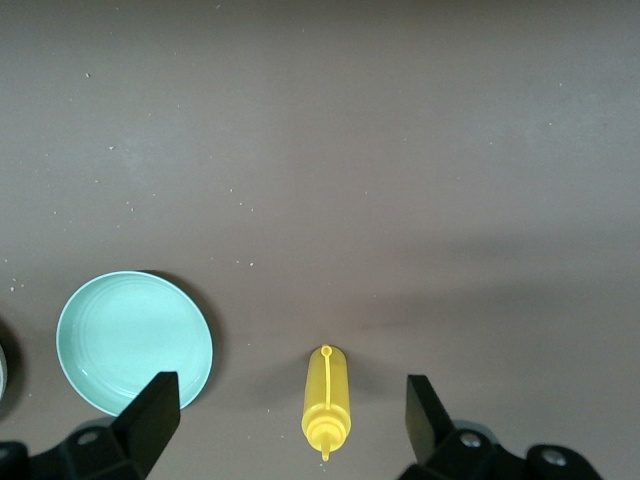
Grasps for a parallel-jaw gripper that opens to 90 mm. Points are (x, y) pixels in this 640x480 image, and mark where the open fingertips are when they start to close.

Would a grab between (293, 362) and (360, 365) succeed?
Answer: No

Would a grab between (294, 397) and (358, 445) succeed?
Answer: Yes

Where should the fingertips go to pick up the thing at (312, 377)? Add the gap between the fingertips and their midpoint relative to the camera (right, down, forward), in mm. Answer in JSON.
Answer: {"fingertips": [[291, 416], [359, 418]], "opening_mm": 68, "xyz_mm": [3, 176, 385]}

